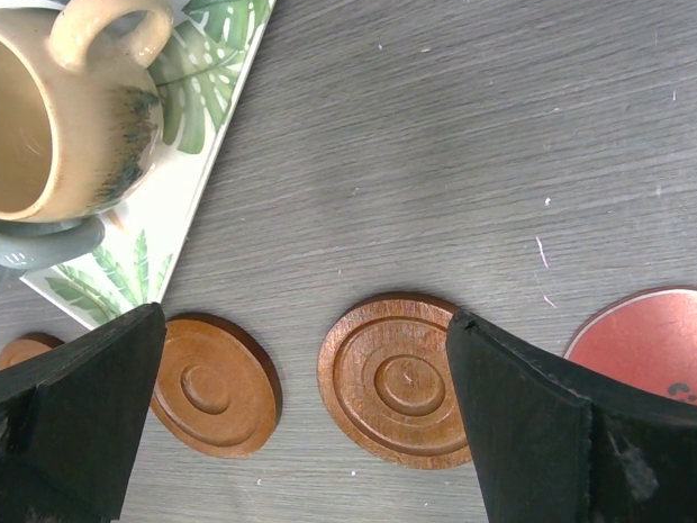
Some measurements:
Could you tell me how far to the left or right the small coaster at pixel <680, 342> is from the fingers?
Roughly 6.9 inches to the right for the small coaster at pixel <680, 342>.
